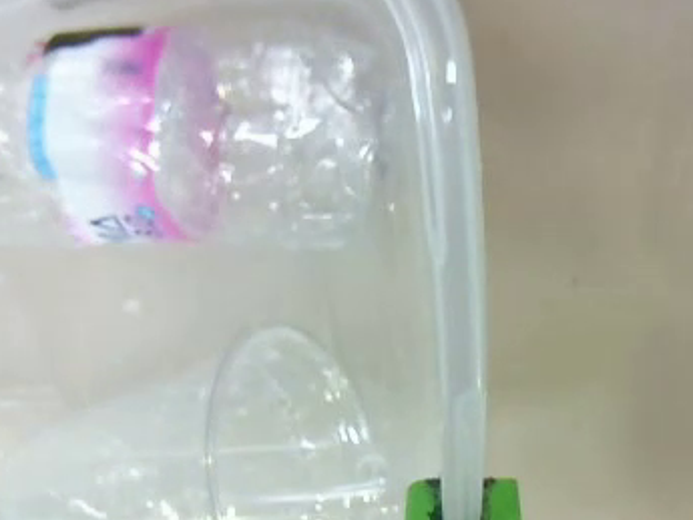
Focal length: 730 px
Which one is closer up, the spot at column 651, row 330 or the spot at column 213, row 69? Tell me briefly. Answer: Going with the spot at column 213, row 69.
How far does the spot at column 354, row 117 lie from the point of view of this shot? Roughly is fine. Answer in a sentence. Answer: It's about 0.26m away.
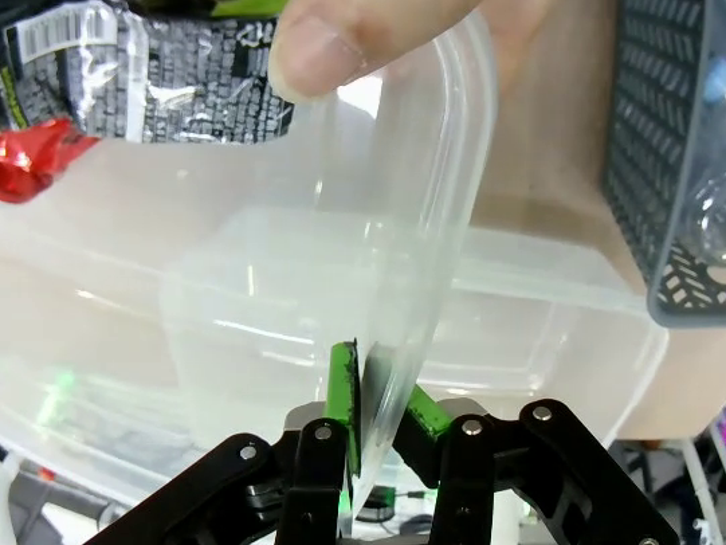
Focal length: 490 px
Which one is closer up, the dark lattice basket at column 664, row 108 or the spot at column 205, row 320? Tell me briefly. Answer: Going with the dark lattice basket at column 664, row 108.
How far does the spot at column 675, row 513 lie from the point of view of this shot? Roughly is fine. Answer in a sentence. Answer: It's about 1.71m away.
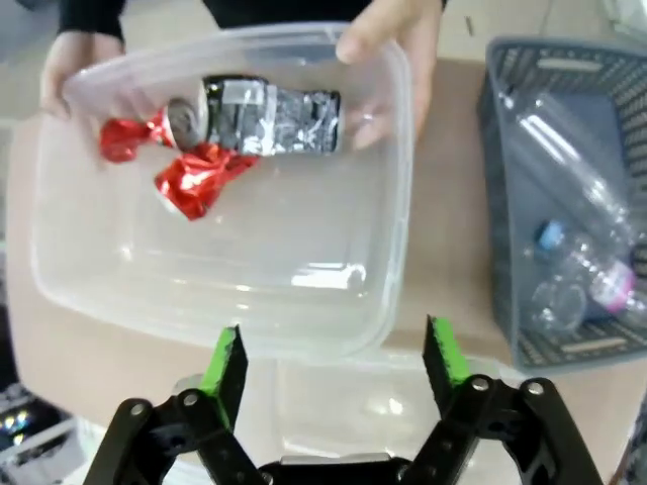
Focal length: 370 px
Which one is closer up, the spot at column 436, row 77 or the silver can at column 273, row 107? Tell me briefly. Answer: Going with the silver can at column 273, row 107.
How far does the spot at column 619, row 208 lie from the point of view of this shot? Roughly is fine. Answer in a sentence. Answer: It's about 0.35m away.
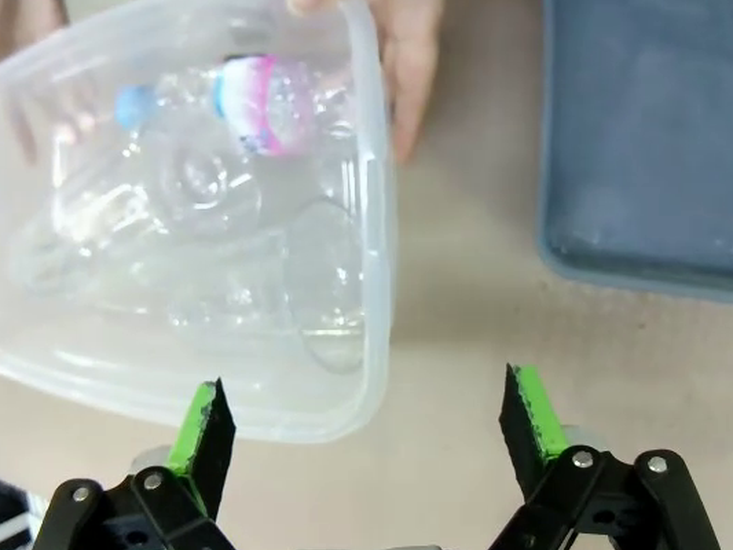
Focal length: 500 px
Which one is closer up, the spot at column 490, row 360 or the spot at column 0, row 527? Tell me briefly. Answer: Going with the spot at column 490, row 360.
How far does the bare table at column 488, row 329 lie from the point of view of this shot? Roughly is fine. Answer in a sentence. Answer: It's about 0.37m away.
